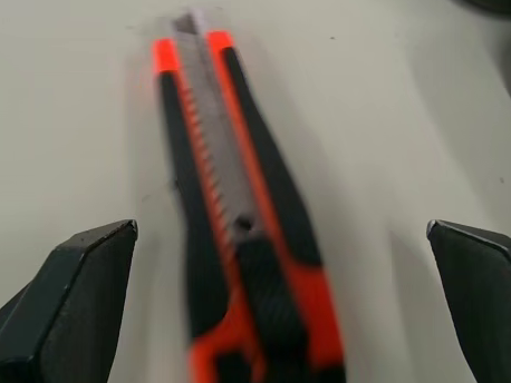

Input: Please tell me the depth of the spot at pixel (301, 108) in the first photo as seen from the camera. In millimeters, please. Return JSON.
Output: {"answer_mm": 156}
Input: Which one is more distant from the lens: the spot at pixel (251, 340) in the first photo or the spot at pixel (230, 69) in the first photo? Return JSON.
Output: {"answer": "spot at pixel (230, 69) in the first photo"}
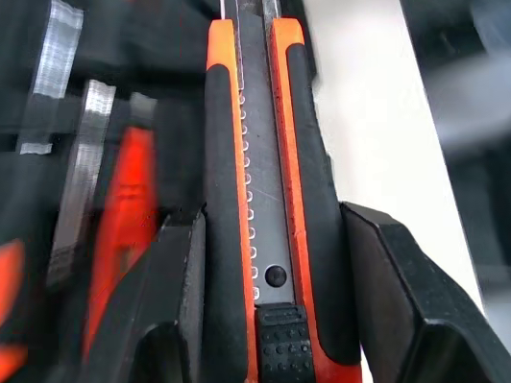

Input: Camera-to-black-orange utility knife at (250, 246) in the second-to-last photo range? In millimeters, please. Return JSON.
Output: {"answer_mm": 112}
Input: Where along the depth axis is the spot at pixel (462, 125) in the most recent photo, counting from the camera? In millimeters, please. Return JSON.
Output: {"answer_mm": 382}
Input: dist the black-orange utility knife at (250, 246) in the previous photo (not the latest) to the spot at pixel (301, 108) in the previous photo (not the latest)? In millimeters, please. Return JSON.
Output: {"answer_mm": 64}
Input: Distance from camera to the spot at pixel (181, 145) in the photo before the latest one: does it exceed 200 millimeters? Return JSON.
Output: {"answer": false}
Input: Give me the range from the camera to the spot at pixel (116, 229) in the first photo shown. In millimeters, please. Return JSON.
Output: {"answer_mm": 93}
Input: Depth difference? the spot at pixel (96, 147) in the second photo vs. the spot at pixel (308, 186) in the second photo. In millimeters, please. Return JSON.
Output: {"answer_mm": 49}
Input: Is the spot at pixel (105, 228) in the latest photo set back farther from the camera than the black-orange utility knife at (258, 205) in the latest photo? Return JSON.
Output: {"answer": true}
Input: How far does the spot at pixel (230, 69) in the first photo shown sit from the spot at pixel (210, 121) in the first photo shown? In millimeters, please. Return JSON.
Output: {"answer_mm": 23}
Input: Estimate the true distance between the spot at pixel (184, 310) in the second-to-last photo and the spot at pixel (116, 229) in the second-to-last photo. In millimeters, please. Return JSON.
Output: {"answer_mm": 36}
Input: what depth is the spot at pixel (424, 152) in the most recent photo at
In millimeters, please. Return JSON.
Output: {"answer_mm": 197}
